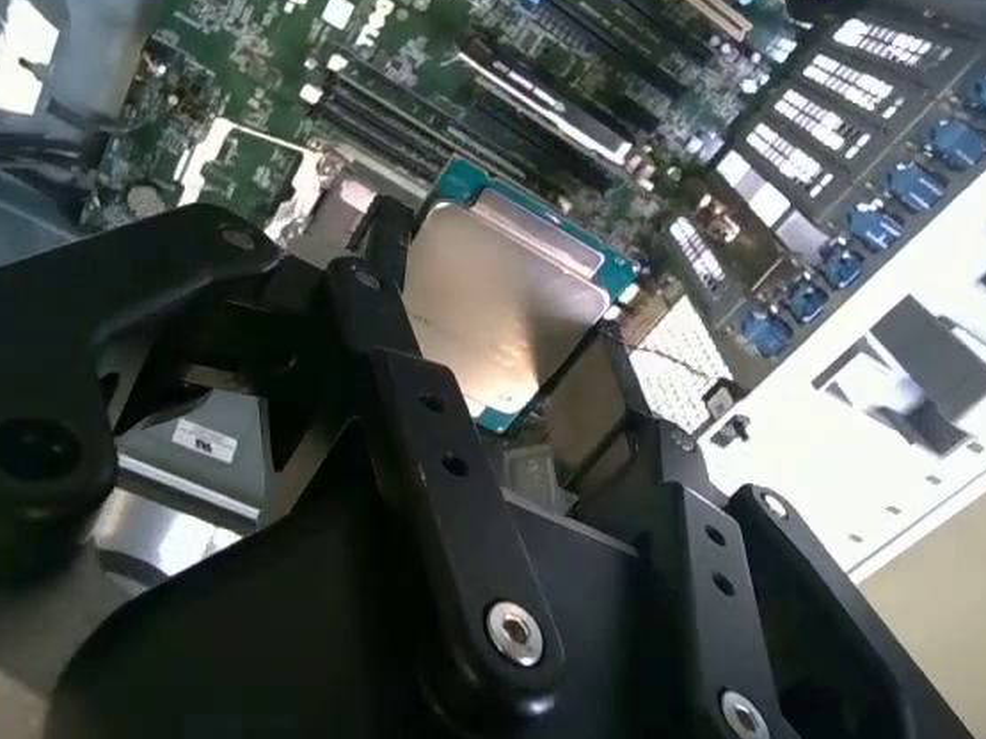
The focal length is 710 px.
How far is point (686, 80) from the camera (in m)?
0.37
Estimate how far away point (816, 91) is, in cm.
33.8
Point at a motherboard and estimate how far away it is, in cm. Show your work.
Location: (572, 41)
Edge pixels: (147, 49), (770, 77)
Size in the image = sqrt((770 - 147)^2 + (77 - 49)^2) = 624 px
Physical size: about 32.2 cm
Distance from the camera = focal length * physical size / size in the image = 710 * 32.2 / 624 = 36.6 cm
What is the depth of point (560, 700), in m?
0.07
